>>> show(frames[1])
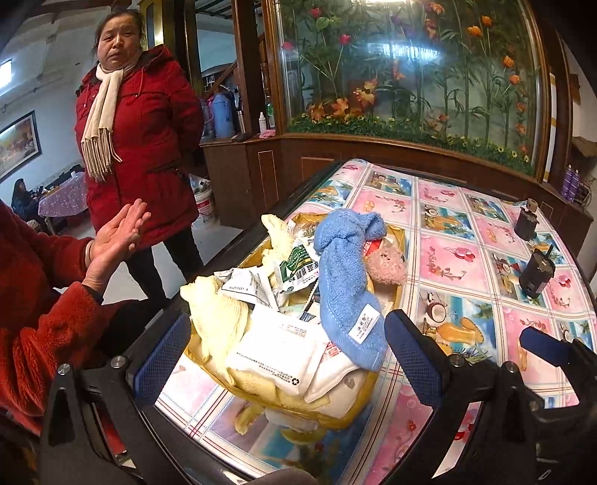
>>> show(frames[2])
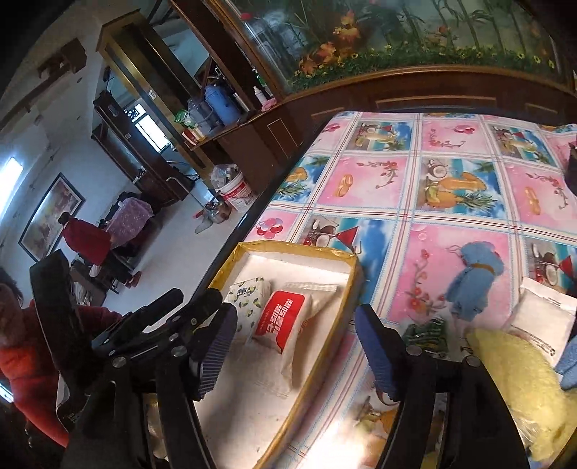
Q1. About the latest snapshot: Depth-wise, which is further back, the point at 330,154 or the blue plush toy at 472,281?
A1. the point at 330,154

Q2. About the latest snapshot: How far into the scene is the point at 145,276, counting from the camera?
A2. 243 cm

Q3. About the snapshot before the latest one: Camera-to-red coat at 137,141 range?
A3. 50 cm

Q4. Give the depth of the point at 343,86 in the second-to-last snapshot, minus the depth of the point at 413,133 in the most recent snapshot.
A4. 78 cm

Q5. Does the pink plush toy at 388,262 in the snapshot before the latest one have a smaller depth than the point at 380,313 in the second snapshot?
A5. nope

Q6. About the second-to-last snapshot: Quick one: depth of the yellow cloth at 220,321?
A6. 20 cm

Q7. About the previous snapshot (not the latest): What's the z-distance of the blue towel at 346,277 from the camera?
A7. 21 cm

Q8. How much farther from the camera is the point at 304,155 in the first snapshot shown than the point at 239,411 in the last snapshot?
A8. 124 cm

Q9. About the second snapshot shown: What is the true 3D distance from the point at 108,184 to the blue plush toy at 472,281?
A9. 506 cm

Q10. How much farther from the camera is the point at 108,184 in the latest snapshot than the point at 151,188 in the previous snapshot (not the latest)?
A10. 255 cm

